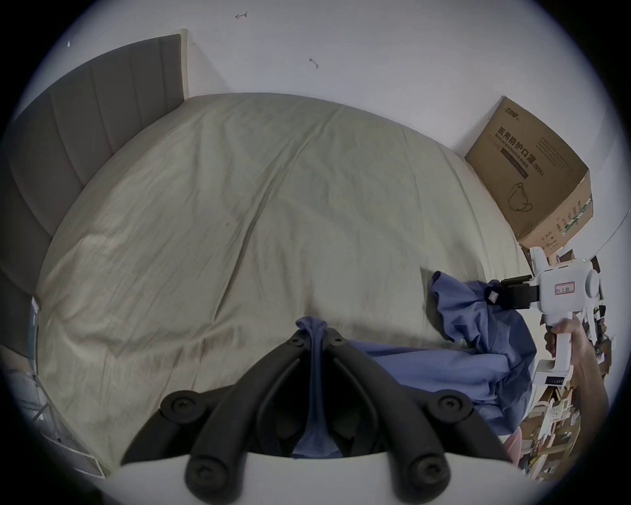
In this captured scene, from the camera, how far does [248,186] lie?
0.892 feet

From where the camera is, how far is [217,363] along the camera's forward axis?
14.9cm

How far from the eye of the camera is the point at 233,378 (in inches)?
5.73

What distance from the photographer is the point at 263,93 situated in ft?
1.910

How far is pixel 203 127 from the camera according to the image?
1.189ft

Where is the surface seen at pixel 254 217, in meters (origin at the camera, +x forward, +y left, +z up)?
(0.244, 0.083, 0.049)

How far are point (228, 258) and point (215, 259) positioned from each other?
0.016m

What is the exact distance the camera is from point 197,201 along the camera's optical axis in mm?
239

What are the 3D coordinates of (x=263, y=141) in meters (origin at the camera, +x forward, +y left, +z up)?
(0.351, 0.114, 0.244)

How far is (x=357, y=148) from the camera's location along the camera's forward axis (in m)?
0.410

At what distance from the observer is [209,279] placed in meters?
0.190

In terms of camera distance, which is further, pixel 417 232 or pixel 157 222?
pixel 417 232

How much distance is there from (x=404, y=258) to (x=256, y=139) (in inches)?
14.94

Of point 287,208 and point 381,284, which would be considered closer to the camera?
point 381,284

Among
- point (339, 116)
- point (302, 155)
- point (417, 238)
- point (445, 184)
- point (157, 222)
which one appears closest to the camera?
point (157, 222)

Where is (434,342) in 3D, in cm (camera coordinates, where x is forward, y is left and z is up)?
(20.3, -16.2, -12.1)

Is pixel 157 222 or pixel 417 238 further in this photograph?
pixel 417 238

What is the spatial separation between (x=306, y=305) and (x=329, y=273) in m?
0.049

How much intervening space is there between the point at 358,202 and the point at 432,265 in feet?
0.536

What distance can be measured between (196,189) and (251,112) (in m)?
0.370

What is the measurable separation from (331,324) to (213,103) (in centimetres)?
80.5

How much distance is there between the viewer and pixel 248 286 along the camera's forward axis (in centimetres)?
19.7

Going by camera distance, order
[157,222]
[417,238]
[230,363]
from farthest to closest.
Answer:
[417,238]
[157,222]
[230,363]
